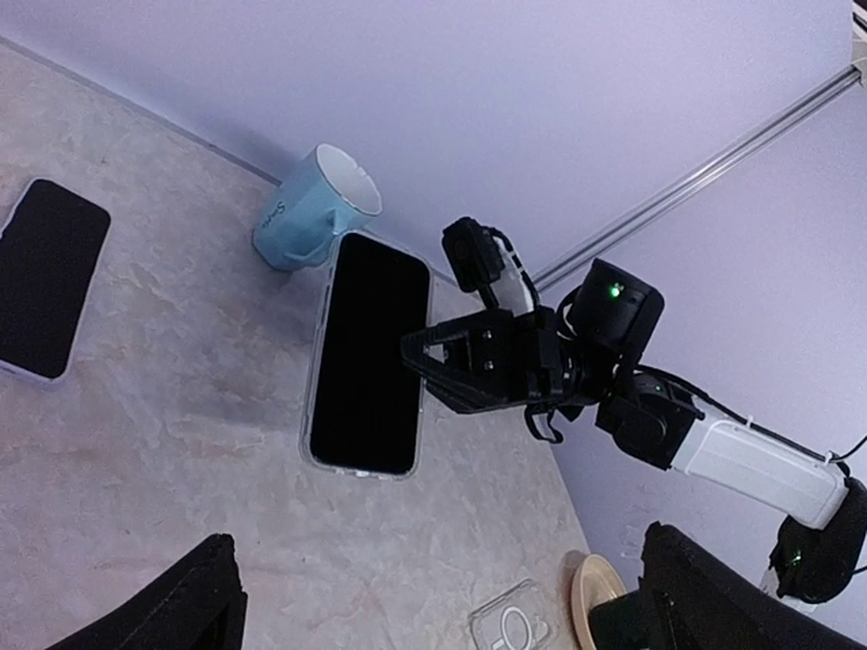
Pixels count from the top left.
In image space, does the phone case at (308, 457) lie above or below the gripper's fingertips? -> above
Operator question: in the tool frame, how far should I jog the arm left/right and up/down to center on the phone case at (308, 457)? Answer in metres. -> 0.069 metres left, 0.085 metres down
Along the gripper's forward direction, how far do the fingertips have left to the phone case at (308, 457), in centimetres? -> 12.8 centimetres
